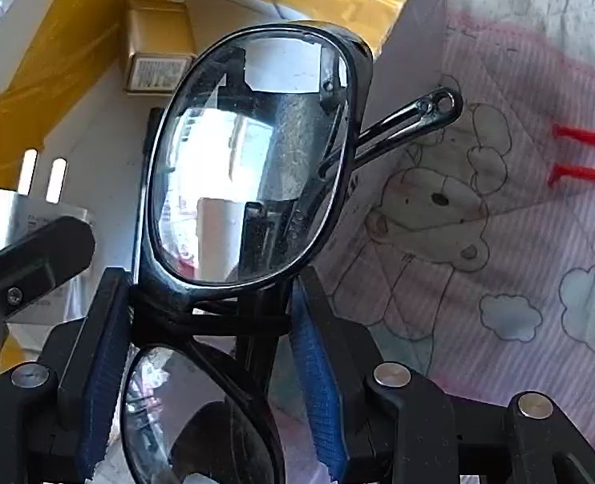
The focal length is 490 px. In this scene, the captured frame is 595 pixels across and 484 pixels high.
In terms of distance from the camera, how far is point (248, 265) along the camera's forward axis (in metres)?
0.113

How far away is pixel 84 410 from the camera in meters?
0.074

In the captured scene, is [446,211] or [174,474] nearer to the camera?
[174,474]

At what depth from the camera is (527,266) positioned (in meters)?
0.264

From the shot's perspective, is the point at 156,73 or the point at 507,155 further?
the point at 156,73

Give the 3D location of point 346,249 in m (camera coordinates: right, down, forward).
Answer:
(0.028, 0.005, 0.288)

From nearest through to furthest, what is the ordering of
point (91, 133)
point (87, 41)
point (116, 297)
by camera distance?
point (116, 297) → point (87, 41) → point (91, 133)

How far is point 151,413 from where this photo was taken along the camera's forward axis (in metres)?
0.111

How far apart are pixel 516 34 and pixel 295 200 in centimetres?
26.4

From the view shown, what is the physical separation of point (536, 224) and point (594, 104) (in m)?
0.092

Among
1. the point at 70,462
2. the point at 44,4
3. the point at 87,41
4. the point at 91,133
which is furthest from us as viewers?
the point at 91,133

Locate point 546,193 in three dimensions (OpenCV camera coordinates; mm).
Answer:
(152, -22, 271)

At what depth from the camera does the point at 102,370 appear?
0.086 meters

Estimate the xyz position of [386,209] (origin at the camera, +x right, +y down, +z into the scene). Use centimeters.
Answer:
(5.3, -1.8, 29.2)

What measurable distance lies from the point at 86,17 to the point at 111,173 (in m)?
0.116

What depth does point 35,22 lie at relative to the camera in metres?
0.266

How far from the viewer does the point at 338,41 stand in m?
0.108

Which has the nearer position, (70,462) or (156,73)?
(70,462)

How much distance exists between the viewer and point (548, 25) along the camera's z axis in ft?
0.958

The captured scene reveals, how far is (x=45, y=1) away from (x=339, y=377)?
0.991 feet

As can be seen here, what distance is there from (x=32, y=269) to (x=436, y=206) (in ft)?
0.740

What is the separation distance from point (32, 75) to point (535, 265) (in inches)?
13.51

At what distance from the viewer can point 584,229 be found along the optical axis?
0.857ft
